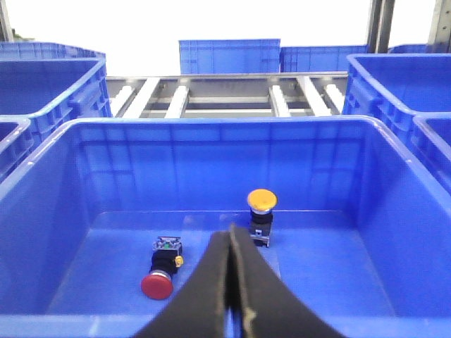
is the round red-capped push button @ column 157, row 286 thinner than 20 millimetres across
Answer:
no
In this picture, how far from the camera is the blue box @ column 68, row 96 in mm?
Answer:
578 millimetres
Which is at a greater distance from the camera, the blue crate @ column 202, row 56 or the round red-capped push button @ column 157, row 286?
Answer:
the blue crate
